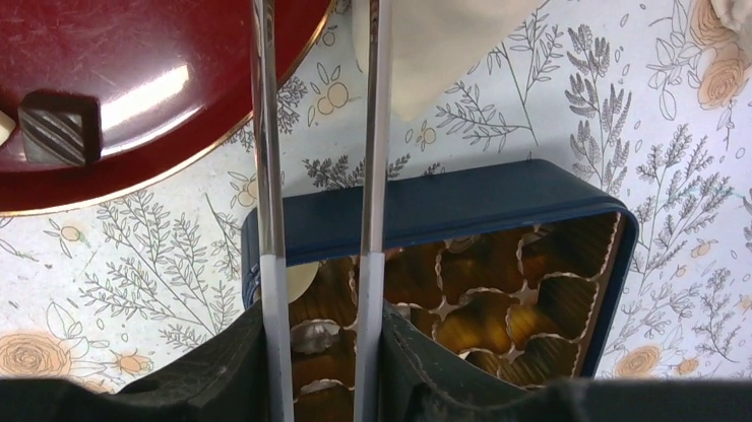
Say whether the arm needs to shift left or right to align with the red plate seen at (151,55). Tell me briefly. Hmm, left.
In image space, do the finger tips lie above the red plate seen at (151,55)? No.
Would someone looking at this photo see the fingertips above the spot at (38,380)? Yes.
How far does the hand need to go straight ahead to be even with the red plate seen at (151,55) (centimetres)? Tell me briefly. 9.2 cm ahead.
